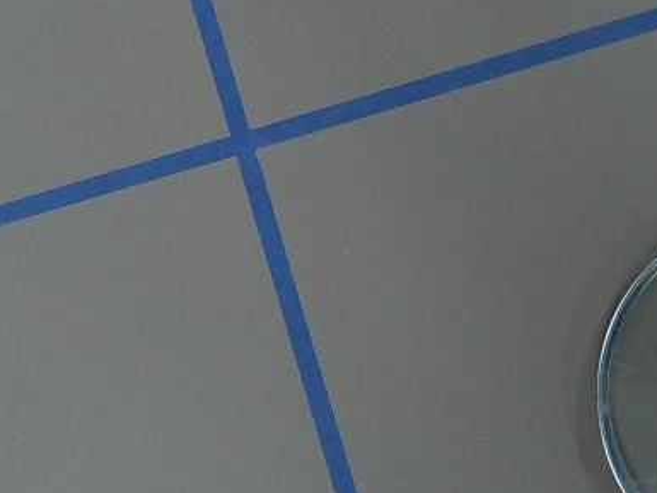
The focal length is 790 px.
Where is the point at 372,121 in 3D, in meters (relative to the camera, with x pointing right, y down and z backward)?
(0.022, -0.061, -0.387)

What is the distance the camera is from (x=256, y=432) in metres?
0.39

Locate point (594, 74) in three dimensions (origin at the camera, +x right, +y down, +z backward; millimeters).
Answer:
(129, -84, -389)

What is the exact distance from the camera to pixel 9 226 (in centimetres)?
38.4

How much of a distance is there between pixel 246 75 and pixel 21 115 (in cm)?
11.4

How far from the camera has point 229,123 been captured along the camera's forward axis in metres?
0.39

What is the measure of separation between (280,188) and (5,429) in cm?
18.0

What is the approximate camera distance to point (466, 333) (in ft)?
1.29

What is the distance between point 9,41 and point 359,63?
17.5 centimetres

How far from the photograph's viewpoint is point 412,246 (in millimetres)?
390

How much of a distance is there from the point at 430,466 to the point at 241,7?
24.2cm

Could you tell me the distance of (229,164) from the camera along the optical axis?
38.6 cm

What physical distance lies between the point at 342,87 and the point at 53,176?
0.490 feet

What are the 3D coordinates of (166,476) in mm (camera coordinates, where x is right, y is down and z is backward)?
(-79, 112, -390)

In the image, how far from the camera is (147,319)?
0.39 meters

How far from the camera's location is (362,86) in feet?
1.27

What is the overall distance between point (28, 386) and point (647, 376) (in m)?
0.30

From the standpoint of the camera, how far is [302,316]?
15.34 inches
